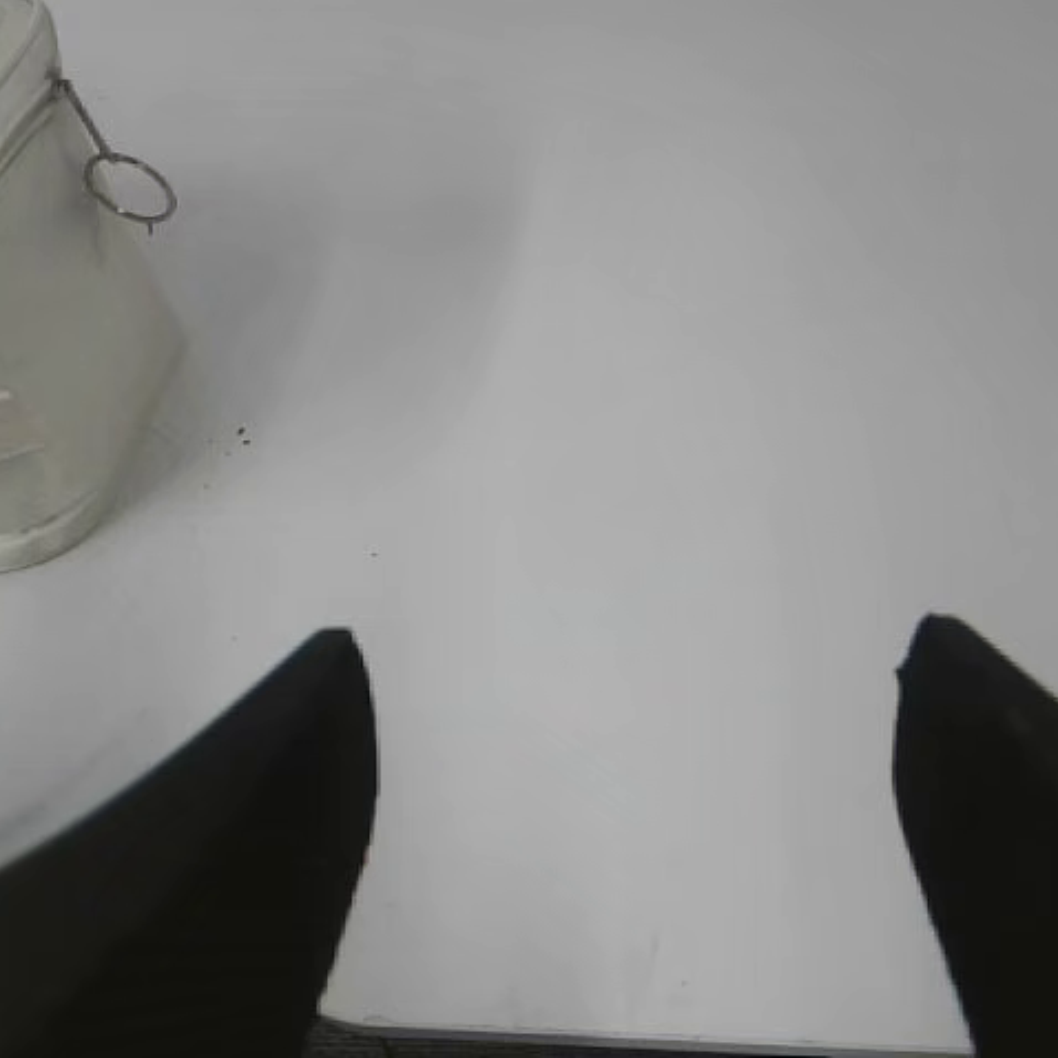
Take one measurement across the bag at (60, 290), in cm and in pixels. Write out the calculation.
Real size ≈ 16.7 cm
Endpoints: (60, 60), (60, 552)
Apparent size = 552 - 60 = 492 px
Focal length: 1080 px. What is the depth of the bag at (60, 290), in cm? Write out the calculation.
Distance = focal length * real size / apparent size = 1080 * 16.7 / 492 = 36.7 cm
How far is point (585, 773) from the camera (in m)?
0.35
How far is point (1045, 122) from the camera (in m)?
0.55
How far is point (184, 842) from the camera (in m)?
0.08
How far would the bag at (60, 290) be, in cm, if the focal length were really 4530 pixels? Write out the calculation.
Distance = focal length * real size / apparent size = 4530 * 16.7 / 492 = 153.8 cm
